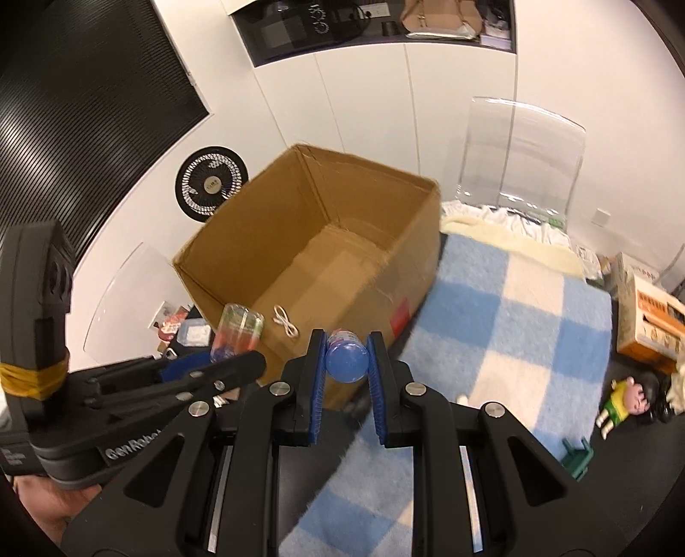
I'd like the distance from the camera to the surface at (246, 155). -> 51.7 inches.
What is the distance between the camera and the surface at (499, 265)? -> 16.9 inches.
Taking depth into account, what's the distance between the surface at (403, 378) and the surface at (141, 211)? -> 50.0 inches.
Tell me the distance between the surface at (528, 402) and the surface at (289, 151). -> 22.4 inches.
